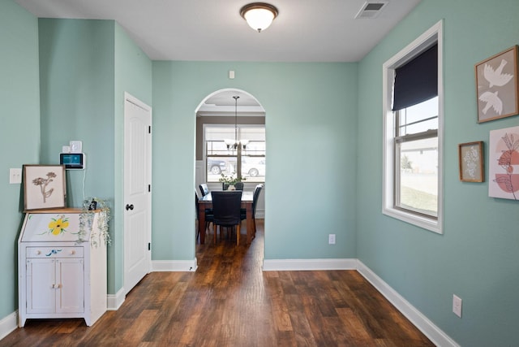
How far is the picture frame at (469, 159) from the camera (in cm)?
183.3
